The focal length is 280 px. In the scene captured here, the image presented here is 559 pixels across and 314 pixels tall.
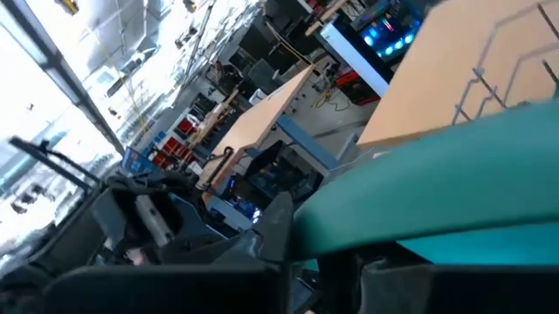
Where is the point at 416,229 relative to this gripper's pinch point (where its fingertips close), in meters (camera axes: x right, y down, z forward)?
(0.020, -0.001, -0.046)

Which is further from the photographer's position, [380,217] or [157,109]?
[157,109]

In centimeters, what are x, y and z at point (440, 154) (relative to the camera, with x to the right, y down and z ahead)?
(3.9, 0.0, 6.8)

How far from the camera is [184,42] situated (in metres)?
3.952

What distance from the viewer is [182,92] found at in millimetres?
4049

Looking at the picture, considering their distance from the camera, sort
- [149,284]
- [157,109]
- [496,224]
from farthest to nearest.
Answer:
[157,109] → [496,224] → [149,284]

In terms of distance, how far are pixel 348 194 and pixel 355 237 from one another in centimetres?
1.3

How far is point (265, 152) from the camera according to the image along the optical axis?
2.509 meters

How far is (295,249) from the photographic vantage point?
0.079 meters

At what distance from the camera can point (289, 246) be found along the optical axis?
76 millimetres

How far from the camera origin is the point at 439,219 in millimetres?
61

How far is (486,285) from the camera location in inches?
1.36

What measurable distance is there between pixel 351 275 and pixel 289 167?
243.7 cm

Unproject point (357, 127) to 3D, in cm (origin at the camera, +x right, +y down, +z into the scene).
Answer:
(71.5, -23.1, 254.8)

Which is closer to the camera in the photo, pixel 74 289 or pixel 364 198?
pixel 74 289

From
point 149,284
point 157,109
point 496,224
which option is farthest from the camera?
point 157,109

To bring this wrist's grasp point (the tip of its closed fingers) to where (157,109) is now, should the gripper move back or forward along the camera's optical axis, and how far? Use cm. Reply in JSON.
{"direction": "forward", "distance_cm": 385.8}

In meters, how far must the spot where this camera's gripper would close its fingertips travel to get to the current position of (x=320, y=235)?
0.035

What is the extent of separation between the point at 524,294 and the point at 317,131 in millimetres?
3193

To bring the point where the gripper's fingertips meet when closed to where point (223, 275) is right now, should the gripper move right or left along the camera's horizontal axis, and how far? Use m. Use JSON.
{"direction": "left", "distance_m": 0.017}

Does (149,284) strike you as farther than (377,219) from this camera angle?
No

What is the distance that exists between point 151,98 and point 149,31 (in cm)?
90.9

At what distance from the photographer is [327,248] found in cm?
7.2

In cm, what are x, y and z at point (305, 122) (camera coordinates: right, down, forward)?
(35.1, -40.0, 367.2)

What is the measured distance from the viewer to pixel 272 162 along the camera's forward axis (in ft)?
8.070
